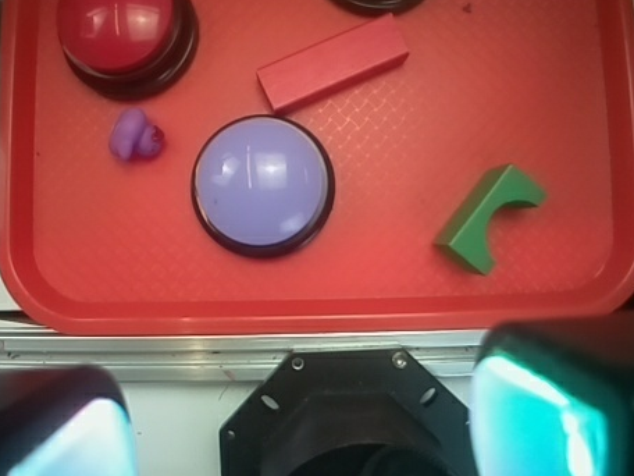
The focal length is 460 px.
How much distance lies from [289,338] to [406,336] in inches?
2.84

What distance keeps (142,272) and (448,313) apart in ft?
0.633

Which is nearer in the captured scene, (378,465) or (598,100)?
(378,465)

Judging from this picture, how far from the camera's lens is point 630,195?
289 millimetres

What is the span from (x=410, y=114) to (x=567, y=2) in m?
0.139

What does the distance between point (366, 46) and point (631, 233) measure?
0.680ft

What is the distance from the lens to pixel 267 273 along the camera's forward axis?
291 millimetres

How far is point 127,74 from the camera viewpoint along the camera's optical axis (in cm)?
27.0

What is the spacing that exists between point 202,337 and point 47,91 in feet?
0.622

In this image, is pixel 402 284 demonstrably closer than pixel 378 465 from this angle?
No

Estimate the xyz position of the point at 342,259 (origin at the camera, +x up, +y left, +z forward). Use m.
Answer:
(-0.014, -0.016, 0.292)

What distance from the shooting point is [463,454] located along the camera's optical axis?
0.267 metres

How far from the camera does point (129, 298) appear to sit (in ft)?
0.943

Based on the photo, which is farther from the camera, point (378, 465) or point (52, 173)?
point (52, 173)

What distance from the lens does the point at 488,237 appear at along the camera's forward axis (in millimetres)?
296

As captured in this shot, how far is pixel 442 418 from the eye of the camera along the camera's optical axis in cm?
27.1

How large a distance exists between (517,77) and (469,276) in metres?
0.136

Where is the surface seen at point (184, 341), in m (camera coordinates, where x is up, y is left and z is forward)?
(-0.065, 0.083, 0.285)

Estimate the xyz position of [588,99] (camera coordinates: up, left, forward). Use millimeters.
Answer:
(93, -183, 301)

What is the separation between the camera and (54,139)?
28.7 cm

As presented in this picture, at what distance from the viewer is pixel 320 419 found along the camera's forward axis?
9.40 inches
